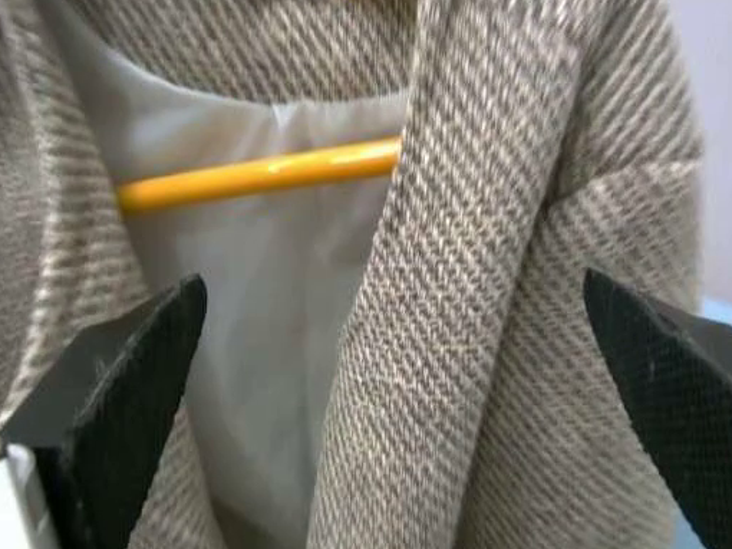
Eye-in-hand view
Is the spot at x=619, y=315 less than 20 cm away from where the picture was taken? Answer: yes
